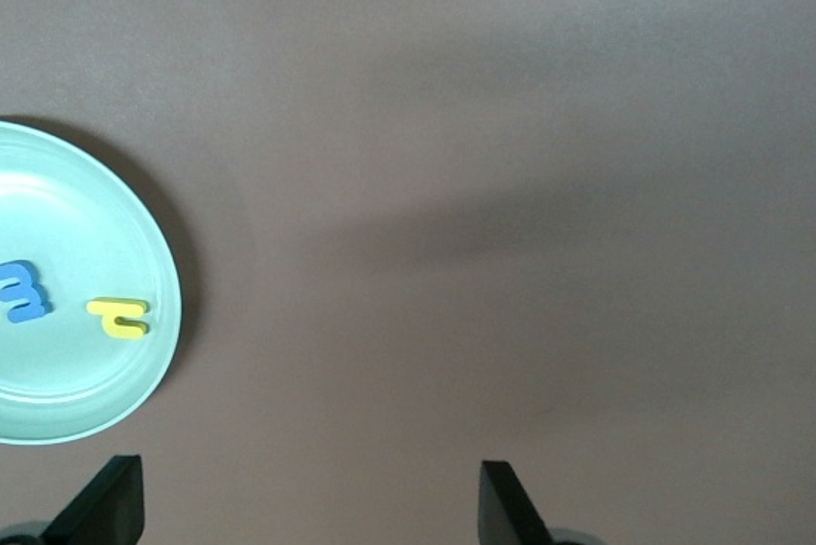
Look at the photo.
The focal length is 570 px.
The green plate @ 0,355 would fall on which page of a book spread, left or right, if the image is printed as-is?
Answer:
left
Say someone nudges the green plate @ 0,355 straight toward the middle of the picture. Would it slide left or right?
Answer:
right
